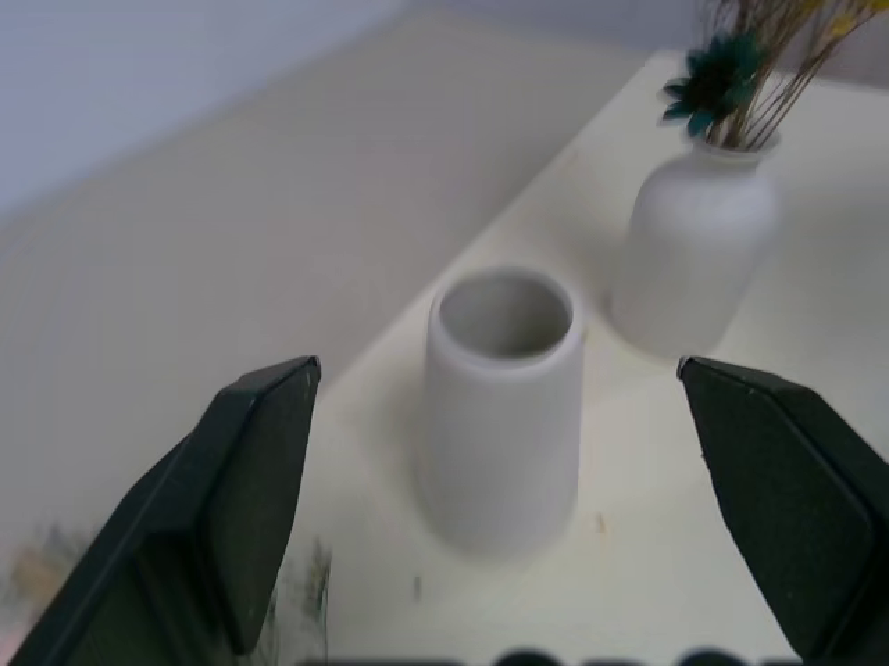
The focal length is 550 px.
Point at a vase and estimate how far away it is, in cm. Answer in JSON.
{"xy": [704, 214], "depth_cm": 27.7}
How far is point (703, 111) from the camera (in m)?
0.244
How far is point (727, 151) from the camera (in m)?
0.264
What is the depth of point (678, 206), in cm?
28.0
